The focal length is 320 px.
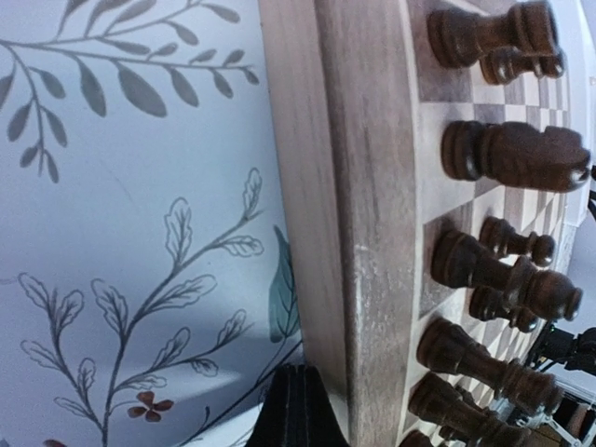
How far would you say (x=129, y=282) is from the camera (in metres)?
0.06

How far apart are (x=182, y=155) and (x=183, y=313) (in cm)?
3.8

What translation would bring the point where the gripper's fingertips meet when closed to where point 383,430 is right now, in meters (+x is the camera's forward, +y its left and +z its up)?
(0.005, -0.033, -0.028)

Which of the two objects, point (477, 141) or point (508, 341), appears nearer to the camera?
point (477, 141)

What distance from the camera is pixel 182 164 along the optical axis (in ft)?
0.21

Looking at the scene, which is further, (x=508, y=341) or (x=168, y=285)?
(x=508, y=341)

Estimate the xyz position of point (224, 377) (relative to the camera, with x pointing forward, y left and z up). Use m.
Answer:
(0.082, 0.020, -0.046)

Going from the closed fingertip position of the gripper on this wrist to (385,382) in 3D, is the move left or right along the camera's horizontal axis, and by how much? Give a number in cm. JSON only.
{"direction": "right", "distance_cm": 2.7}

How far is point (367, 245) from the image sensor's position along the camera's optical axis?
0.07 meters

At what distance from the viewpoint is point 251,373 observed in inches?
3.43

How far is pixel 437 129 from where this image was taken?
3.11 inches

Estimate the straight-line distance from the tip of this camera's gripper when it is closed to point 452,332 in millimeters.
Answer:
57

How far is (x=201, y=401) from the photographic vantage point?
79mm

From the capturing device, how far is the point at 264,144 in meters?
0.08

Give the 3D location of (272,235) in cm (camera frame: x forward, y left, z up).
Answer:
(8.2, 0.6, -0.4)

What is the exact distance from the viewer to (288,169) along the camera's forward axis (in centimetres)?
7.6

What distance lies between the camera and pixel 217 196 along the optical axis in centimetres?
7.2

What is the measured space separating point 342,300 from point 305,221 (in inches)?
0.82

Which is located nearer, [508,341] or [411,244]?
[411,244]

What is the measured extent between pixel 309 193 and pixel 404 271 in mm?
33

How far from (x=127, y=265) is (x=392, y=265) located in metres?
0.06

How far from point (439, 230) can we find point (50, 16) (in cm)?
11.2

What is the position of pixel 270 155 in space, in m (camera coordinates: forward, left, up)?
(0.077, 0.006, 0.016)

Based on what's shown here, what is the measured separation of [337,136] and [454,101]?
4.8 centimetres

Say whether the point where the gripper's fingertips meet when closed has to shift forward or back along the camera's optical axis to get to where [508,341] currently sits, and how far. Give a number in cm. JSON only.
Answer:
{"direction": "forward", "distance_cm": 9.7}
